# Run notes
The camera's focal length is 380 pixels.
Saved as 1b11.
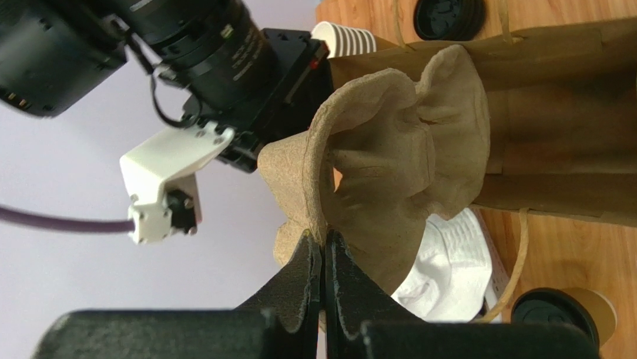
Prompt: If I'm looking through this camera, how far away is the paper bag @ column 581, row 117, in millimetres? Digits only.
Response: 420

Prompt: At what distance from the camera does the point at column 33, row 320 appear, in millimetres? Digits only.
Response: 590

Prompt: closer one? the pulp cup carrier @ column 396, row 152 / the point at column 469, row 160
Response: pulp cup carrier @ column 396, row 152

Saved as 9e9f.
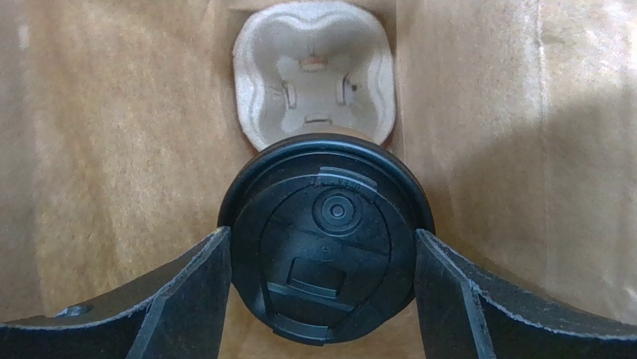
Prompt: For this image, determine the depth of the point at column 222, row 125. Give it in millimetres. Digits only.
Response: 247

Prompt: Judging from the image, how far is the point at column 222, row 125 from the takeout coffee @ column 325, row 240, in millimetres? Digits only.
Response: 137

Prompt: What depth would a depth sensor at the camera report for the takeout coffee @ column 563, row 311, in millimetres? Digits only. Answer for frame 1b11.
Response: 380

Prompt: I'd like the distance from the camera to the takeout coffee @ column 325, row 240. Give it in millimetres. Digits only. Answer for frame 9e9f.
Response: 139

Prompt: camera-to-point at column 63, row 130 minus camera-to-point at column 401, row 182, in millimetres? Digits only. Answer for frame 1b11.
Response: 471

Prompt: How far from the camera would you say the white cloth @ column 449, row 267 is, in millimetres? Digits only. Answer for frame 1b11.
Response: 460

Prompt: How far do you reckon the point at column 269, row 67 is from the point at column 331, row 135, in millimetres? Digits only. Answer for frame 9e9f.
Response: 114

